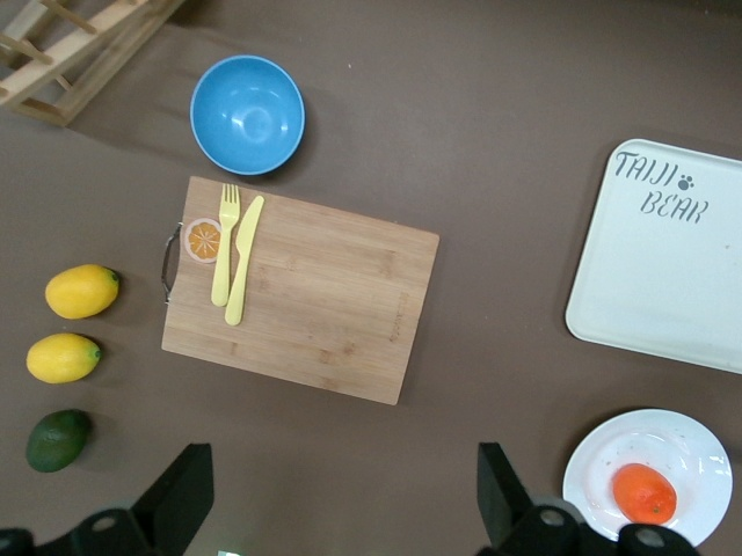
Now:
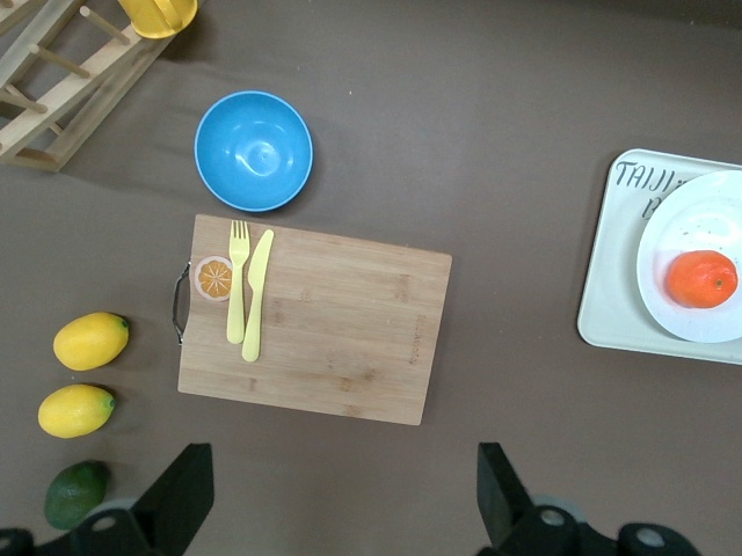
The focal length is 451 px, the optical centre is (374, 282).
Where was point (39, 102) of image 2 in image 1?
[47, 53]
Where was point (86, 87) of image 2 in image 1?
[92, 42]
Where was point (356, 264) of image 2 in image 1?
[343, 236]
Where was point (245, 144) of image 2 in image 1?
[241, 109]
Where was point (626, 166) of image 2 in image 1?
[627, 156]
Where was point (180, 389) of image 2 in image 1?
[163, 347]
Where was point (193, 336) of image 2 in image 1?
[179, 296]
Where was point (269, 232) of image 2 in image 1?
[259, 198]
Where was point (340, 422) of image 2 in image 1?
[317, 394]
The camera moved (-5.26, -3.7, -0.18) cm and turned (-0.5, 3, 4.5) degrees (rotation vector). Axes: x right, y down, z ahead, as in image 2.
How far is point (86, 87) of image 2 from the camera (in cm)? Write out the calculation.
Same point in image 1: (92, 42)
Lens distortion: small
Without the rotation = (92, 42) rotated by (0.5, -3, -4.5) degrees = (37, 53)
Disparity in x = 37 - 86 = -49 px
Pixels from centre = 37 - 374 = -337 px
Depth = (focal length * move right - pixels from centre * move ahead) / disparity = (451 * (-5.26) - (-337) * (-0.18)) / (-49) = (-2372.26 - 60.66) / (-49) = -2432.92 / (-49) = 49.7 cm
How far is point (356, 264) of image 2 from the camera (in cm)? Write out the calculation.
Same point in image 1: (343, 236)
Lens distortion: small
Without the rotation = (343, 236) rotated by (0.5, -3, -4.5) degrees = (315, 235)
Disparity in x = 315 - 356 = -41 px
Pixels from centre = 315 - 374 = -59 px
Depth = (focal length * move right - pixels from centre * move ahead) / disparity = (451 * (-5.26) - (-59) * (-0.18)) / (-41) = (-2372.26 - 10.62) / (-41) = -2382.88 / (-41) = 58.1 cm
